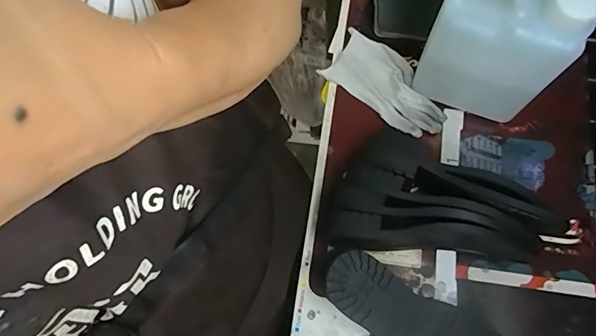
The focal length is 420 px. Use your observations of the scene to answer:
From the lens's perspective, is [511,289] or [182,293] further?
[511,289]

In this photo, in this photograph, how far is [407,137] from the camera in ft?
1.520

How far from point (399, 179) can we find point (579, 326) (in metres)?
0.255

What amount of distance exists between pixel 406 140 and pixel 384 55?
0.132 m

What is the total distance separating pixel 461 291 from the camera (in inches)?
17.89

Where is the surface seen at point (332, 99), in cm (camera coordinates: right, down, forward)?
(4.5, -8.7, 53.9)

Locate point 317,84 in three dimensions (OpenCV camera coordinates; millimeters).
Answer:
(54, -224, 1127)

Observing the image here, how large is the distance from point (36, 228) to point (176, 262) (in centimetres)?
12.8

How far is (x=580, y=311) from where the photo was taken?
0.447 m

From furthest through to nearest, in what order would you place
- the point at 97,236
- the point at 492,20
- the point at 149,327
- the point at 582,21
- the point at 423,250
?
the point at 423,250, the point at 492,20, the point at 582,21, the point at 149,327, the point at 97,236

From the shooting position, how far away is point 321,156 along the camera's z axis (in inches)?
20.33

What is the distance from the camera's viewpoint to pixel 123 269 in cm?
21.8

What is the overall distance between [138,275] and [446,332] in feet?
1.054

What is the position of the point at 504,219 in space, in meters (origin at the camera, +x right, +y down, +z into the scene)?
(0.202, 0.050, 0.402)

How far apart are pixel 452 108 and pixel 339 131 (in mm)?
144

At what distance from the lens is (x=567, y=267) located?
1.504 ft

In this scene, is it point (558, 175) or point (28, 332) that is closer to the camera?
point (28, 332)

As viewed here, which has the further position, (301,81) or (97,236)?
(301,81)

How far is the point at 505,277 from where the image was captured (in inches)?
18.11

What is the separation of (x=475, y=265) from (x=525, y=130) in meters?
0.184

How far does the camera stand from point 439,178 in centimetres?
42.8

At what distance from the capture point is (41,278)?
179 mm

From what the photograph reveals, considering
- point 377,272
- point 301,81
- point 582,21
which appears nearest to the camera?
point 582,21
